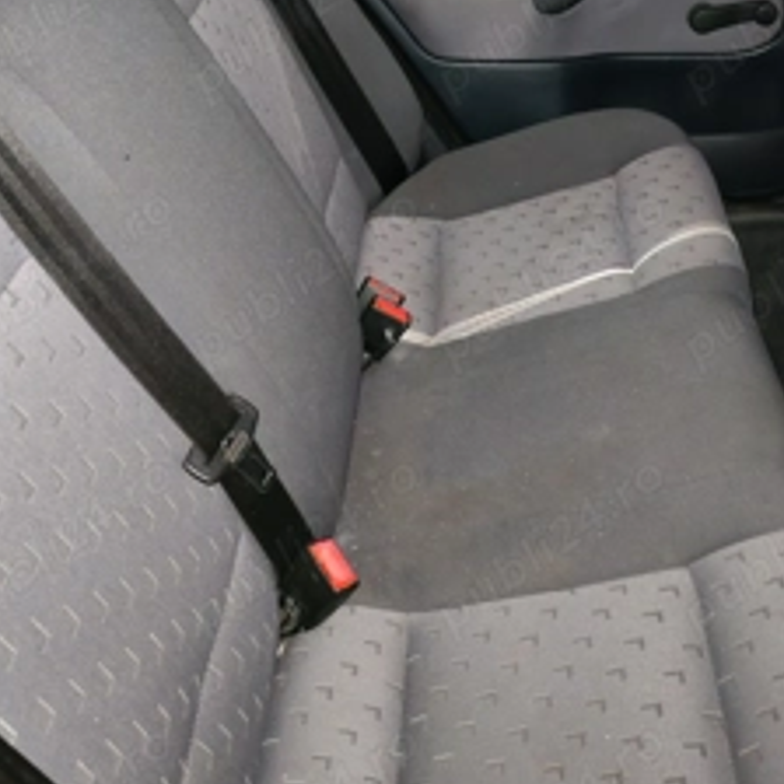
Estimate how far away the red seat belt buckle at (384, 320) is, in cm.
123.5
